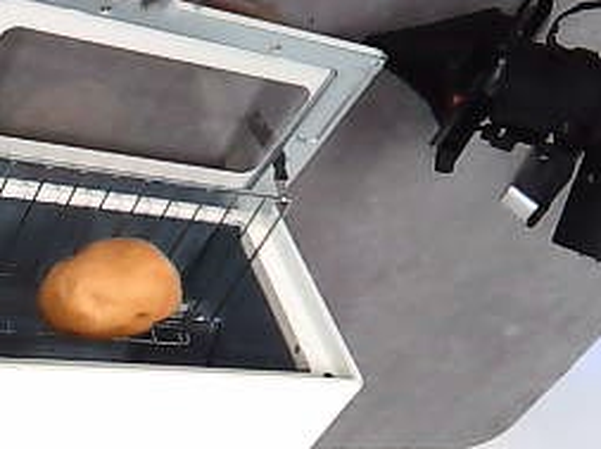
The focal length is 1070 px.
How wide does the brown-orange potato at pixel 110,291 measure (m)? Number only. 0.064
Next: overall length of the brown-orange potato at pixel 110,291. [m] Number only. 0.091
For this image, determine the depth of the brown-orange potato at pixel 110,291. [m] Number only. 0.665
